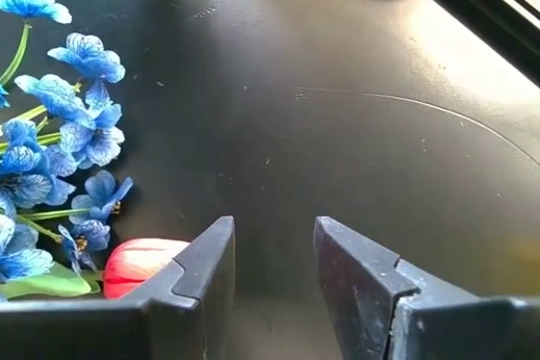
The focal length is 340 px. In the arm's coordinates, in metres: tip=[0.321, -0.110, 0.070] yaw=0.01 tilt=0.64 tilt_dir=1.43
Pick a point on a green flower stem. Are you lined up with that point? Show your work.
Green flower stem: at (41, 215)
Going straight down, the gripper lands at: (252, 247)
Gap right in the picture ≈ -0.106 m
Gap up in the picture ≈ 0.013 m
Picture right, in the arm's axes = (cos(yaw), sin(yaw)) = (cos(0.01), sin(0.01)) = (1.000, 0.010)
Picture up, in the arm's axes = (-sin(yaw), cos(yaw)) = (-0.010, 1.000)
Move = gap right × picture right + gap up × picture up = -0.106 × (1.000, 0.010) + 0.013 × (-0.010, 1.000) = (-0.106, 0.012) m
New position = tip + move = (0.321, -0.110) + (-0.106, 0.012) = (0.215, -0.098) m
Distance to move = √((-0.106)² + 0.012²) = 0.107 m
Lined up (within 0.02 m)? 0.107 ≥ 0.02, so no
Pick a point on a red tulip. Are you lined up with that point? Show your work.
Red tulip: at (140, 256)
Going straight down, the gripper lands at: (252, 247)
Gap right in the picture ≈ -0.053 m
Gap up in the picture ≈ -0.006 m
Picture right, in the arm's axes = (cos(yaw), sin(yaw)) = (cos(0.01), sin(0.01)) = (1.000, 0.010)
Picture up, in the arm's axes = (-sin(yaw), cos(yaw)) = (-0.010, 1.000)
Move = gap right × picture right + gap up × picture up = -0.053 × (1.000, 0.010) + (-0.006) × (-0.010, 1.000) = (-0.053, -0.007) m
New position = tip + move = (0.321, -0.110) + (-0.053, -0.007) = (0.268, -0.117) m
Distance to move = √((-0.053)² + (-0.007)²) = 0.053 m
Lined up (within 0.02 m)? 0.053 ≥ 0.02, so no
